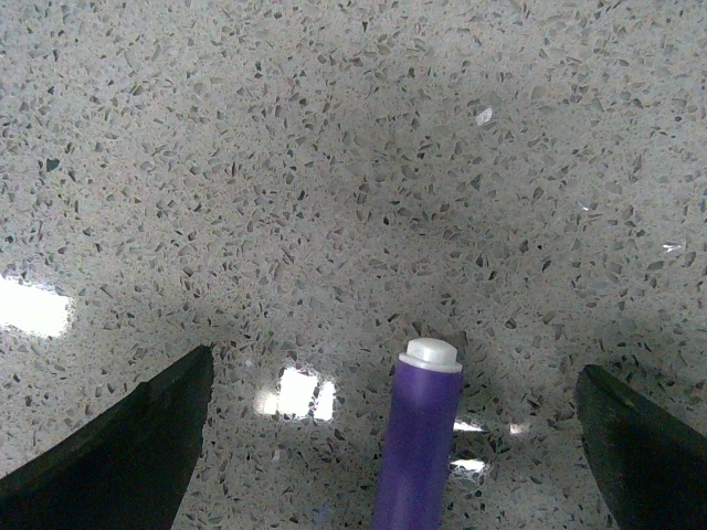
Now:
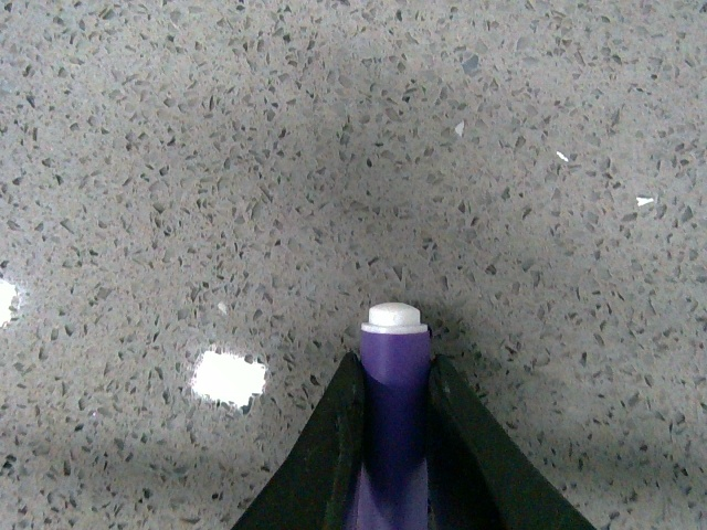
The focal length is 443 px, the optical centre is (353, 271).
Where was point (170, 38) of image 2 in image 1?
[195, 109]
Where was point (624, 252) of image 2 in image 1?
[650, 301]
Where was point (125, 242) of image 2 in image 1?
[159, 306]
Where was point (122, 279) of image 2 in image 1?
[157, 341]
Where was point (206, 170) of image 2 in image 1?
[231, 235]
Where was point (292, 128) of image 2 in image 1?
[311, 190]
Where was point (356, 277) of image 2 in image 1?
[376, 334]
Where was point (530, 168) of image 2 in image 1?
[549, 219]
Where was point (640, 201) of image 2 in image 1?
[666, 248]
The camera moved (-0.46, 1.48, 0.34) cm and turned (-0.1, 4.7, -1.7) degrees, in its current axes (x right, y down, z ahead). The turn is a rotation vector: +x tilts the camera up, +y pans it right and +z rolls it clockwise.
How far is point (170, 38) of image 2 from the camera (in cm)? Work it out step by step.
In image 1: (195, 109)
Lens distortion: small
With the camera's turn undone = (195, 109) rotated by (0.1, -4.7, 1.7) degrees = (158, 97)
Disparity in y = 97 - 38 = 59 px
Pixels from centre = 97 - 271 = -174 px
Depth = (focal length · move down - pixels from centre · move ahead) / disparity = (443 · 1.48 - (-174) · 0.34) / 59 = (655.64 - (-59.16)) / 59 = 714.8 / 59 = 12.1 cm
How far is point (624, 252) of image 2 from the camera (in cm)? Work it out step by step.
In image 1: (650, 301)
Lens distortion: small
With the camera's turn undone = (650, 301) rotated by (0.1, -4.7, 1.7) degrees = (599, 307)
Disparity in y = 307 - 252 = 55 px
Pixels from centre = 307 - 271 = 36 px
Depth = (focal length · move down - pixels from centre · move ahead) / disparity = (443 · 1.48 - 36 · 0.34) / 55 = (655.64 - 12.24) / 55 = 643.4 / 55 = 11.7 cm
